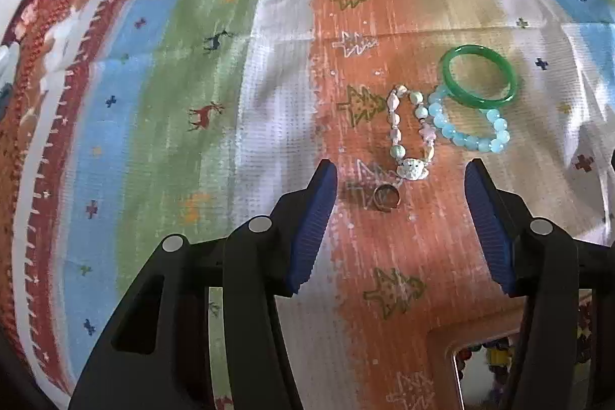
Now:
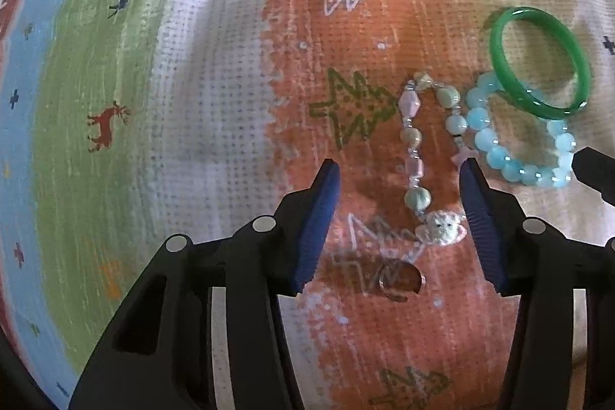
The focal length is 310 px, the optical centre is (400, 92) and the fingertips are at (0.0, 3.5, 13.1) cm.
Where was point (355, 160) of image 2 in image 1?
[362, 132]
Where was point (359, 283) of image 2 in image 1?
[362, 201]
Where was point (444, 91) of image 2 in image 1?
[413, 95]
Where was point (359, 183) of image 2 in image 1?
[364, 144]
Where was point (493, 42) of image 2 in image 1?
[444, 68]
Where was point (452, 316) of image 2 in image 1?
[422, 229]
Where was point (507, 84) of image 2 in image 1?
[454, 91]
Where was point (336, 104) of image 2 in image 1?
[351, 104]
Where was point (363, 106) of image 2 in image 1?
[367, 105]
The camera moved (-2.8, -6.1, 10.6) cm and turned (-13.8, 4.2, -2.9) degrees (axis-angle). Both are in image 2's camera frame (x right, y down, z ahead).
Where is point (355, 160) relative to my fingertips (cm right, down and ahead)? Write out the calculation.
In image 1: (362, 132)
Lens distortion: small
With the camera's turn undone = (362, 132) rotated by (13.8, -4.2, 2.9) degrees = (339, 54)
Disparity in y = 54 − 160 = -106 px
Pixels from centre = 54 − 92 = -38 px
Depth = (focal length × move down − pixels from centre × move ahead) / disparity = (310 × (-6.1) − (-38) × 10.6) / (-106) = (-1891 − (-402.8)) / (-106) = -1488.2 / (-106) = 14.0 cm
Right of the camera = (x − centre x) × depth / focal length = (355 − 400) × 14.0 / 310 = -2.0 cm
Down from the camera = (y − centre y) × depth / focal length = (160 − 92) × 14.0 / 310 = 3.1 cm
Offset = (right, down, depth) − fingertips = (-2.0, 3.1, 14.0) − (0.0, 3.5, 13.1) = (-2.0, -0.4, 0.9) cm
Is that point where the fingertips would close? maybe
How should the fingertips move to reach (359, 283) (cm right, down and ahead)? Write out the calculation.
In image 1: (362, 201)
Lens distortion: too large to triangulate
Estimated depth ≈ 11.7 cm
Right of the camera ≈ -1.8 cm
Down from the camera ≈ 8.5 cm
Offset = (right, down, depth) − fingertips = (-1.8, 8.5, 11.7) − (0.0, 3.5, 13.1) = (-1.8, 5.0, -1.4) cm
Is that point where the fingertips would close? no
